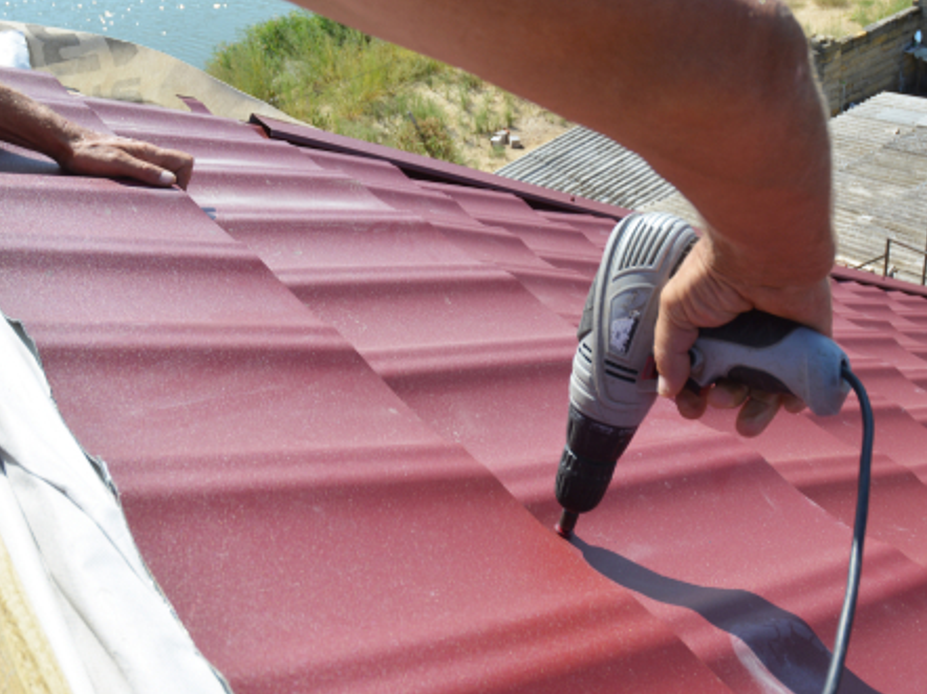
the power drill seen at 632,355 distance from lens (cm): 82.2
